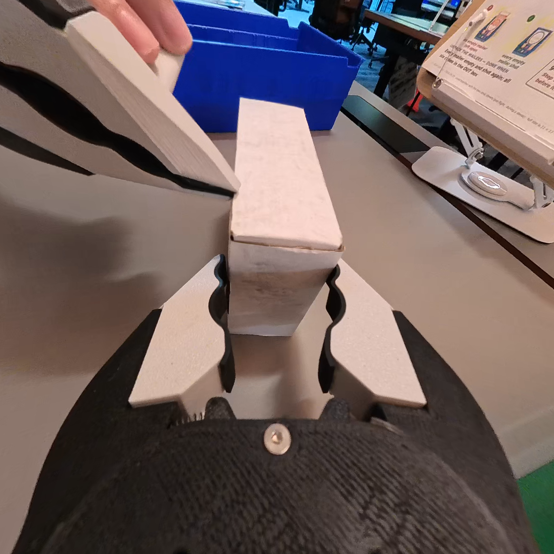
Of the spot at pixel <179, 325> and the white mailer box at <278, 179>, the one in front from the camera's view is the spot at pixel <179, 325>.
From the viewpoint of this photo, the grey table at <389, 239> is 27.9 centimeters away.
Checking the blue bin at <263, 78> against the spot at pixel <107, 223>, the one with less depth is the spot at pixel <107, 223>.
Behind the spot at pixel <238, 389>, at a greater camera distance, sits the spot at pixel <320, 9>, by 246.3 centimeters.
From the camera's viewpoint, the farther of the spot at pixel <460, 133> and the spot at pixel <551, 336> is the spot at pixel <460, 133>.
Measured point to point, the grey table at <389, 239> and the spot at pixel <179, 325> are 26.7 centimeters apart.
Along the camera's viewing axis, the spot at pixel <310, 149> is 15.0 centimeters out.
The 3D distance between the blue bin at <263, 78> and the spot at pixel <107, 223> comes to 27.7 centimeters.
